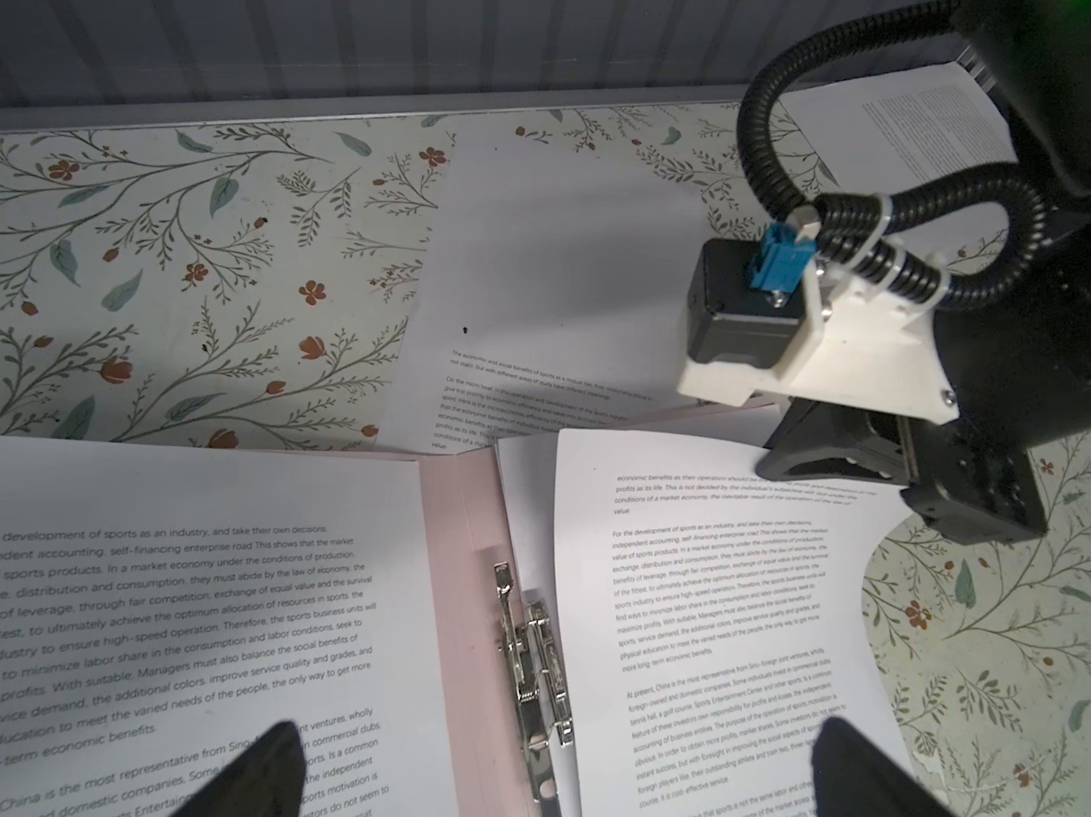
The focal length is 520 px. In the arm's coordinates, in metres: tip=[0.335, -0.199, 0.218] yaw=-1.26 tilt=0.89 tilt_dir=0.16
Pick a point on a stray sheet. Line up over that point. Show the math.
Stray sheet: at (537, 258)
Going straight down, the gripper lands at: (482, 717)
Offset right in the image ~ 0.025 m
Offset up in the image ~ 0.293 m
Image right, in the arm's axes = (cos(yaw), sin(yaw)) = (cos(-1.26), sin(-1.26)) = (0.306, -0.952)
Image up, in the arm's axes = (-sin(yaw), cos(yaw)) = (0.952, 0.306)
Move = offset right * image right + offset up * image up = 0.025 * (0.306, -0.952) + 0.293 * (0.952, 0.306) = (0.287, 0.066) m
Goal = tip + move = (0.335, -0.199) + (0.287, 0.066) = (0.622, -0.133) m
Length of the move = sqrt(0.287**2 + 0.066**2) = 0.294 m
Already lined up (within 0.02 m)? 0.294 >= 0.02, so no
